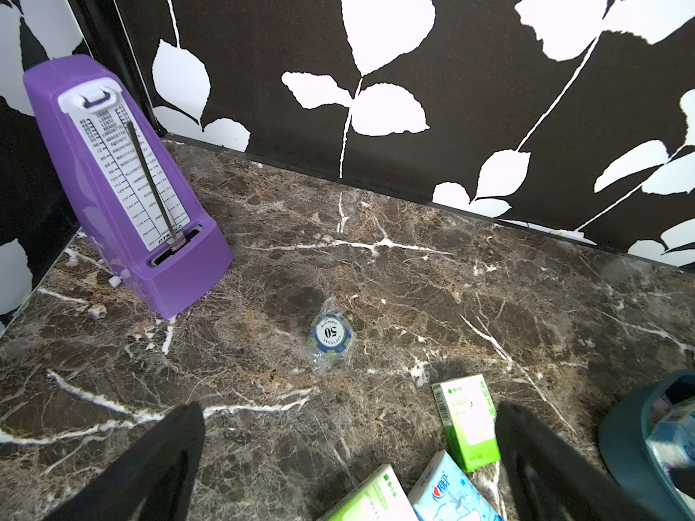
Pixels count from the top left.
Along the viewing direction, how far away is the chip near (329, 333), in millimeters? 281 mm
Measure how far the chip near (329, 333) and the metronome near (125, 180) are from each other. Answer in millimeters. 198 mm
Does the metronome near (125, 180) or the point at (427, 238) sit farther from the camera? The point at (427, 238)
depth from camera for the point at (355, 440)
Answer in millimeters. 286 mm
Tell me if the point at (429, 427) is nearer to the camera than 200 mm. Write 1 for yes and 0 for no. 0
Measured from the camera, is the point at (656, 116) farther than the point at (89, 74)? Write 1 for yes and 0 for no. 1
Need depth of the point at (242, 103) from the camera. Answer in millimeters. 406 mm
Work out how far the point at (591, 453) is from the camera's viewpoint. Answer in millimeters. 323 mm
